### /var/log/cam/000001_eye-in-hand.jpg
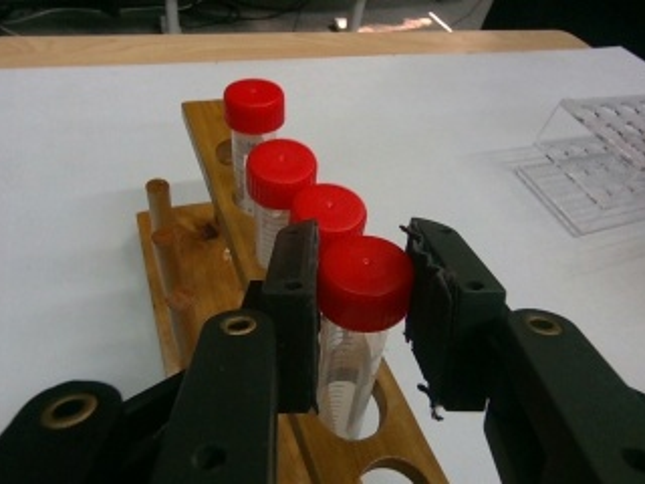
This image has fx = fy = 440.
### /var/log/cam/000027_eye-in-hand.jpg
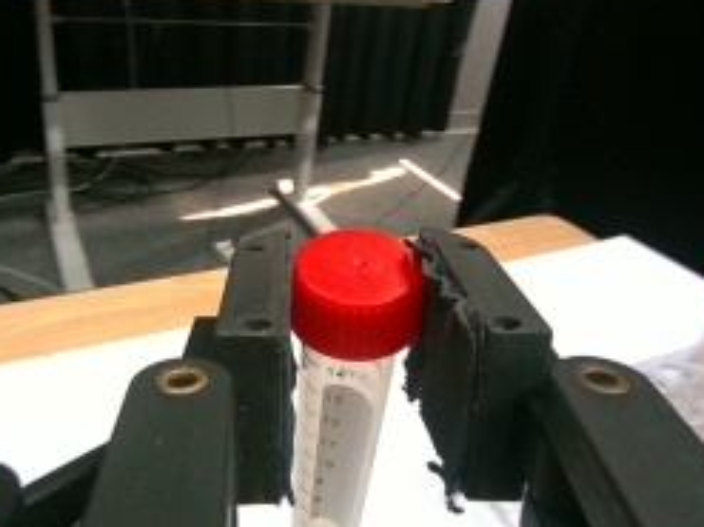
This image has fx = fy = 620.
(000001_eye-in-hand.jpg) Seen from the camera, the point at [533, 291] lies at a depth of 29 centimeters.
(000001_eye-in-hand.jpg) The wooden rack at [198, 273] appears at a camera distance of 24 centimeters.
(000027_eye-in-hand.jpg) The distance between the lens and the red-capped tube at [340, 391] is 10 centimeters.
